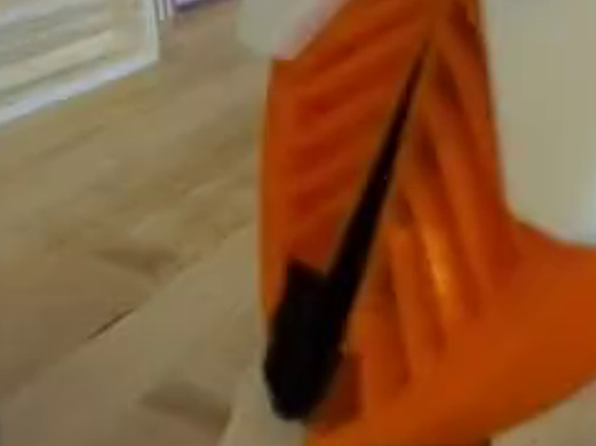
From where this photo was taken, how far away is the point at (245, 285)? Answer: 457 mm
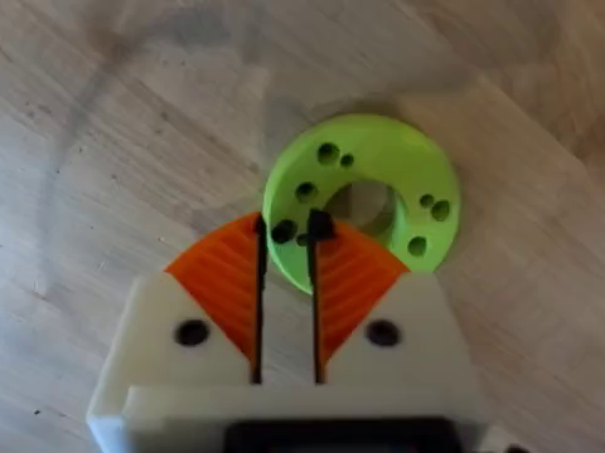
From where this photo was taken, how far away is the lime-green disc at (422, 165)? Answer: 204 mm
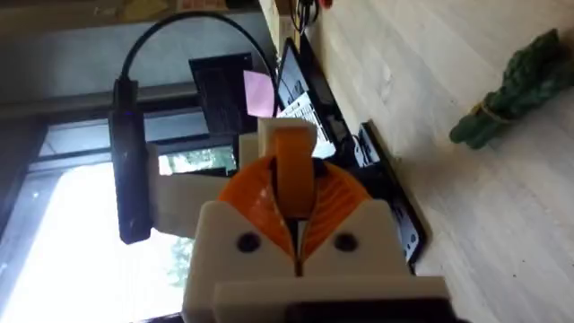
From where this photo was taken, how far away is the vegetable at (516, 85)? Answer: 202 mm
